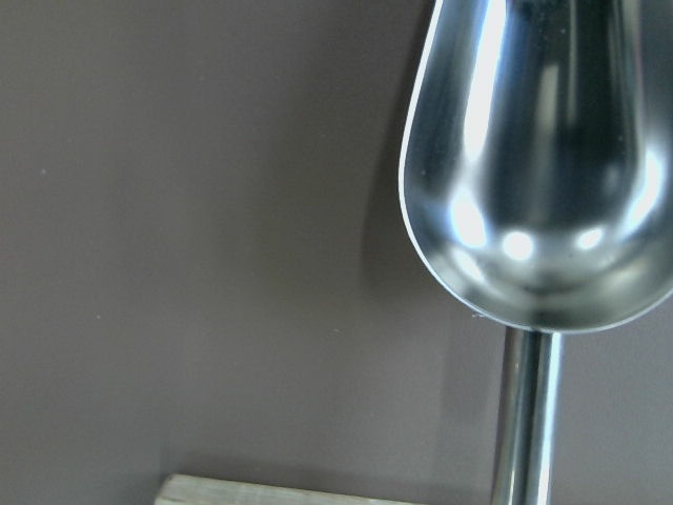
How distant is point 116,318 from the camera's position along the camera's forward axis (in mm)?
215

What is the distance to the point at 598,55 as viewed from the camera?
0.538ft

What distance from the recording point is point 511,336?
0.186 m

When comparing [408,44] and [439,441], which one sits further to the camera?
[439,441]

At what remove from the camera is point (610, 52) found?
0.163 meters

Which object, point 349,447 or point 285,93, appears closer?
point 285,93

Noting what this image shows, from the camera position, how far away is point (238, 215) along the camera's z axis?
0.664ft

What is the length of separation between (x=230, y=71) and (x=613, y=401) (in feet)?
0.689

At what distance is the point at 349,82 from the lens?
0.189 m

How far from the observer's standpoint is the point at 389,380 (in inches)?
8.38

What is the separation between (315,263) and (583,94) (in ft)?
0.383

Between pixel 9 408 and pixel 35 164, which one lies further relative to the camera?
pixel 9 408

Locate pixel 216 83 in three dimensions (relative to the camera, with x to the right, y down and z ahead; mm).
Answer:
(-48, -66, 192)

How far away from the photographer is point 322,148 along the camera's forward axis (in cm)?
19.5

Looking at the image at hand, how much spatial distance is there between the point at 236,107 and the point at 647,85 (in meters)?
0.148

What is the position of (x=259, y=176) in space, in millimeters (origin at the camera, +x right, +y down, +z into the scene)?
(-32, -31, 199)

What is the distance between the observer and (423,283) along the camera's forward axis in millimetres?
203

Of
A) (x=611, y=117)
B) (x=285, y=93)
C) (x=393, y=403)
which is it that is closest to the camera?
(x=611, y=117)

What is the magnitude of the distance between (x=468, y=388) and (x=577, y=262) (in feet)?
0.245

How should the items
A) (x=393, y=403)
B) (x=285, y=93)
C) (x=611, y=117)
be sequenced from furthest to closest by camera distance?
(x=393, y=403)
(x=285, y=93)
(x=611, y=117)

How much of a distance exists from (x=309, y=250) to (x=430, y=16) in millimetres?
102

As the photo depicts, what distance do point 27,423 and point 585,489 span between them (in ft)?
0.849

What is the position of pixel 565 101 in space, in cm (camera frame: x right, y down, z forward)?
(7.8, -5.1, 16.7)
